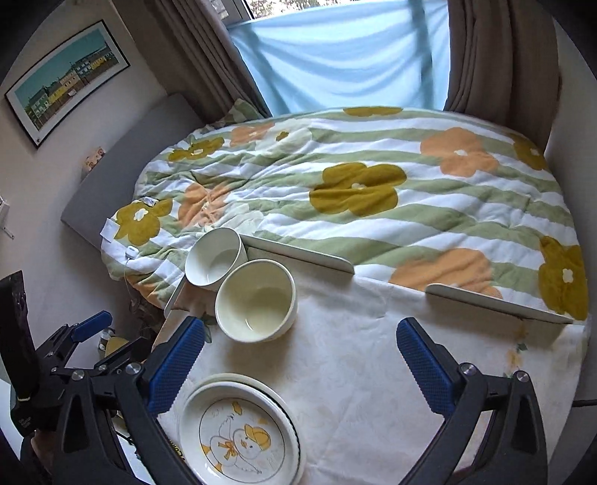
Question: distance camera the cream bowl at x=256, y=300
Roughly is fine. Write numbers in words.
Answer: Thirty-three centimetres

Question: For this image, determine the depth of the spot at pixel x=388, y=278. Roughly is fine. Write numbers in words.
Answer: Forty-eight centimetres

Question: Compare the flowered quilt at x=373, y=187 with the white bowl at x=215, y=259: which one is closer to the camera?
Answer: The white bowl

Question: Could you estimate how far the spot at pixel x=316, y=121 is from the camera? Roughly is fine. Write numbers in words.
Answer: Eighty-six centimetres

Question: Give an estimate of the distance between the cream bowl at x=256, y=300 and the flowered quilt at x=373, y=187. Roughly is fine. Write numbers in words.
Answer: Fifty centimetres

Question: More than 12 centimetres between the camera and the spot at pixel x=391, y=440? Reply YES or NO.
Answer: YES

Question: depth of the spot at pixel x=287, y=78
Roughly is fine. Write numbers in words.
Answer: One hundred seven centimetres

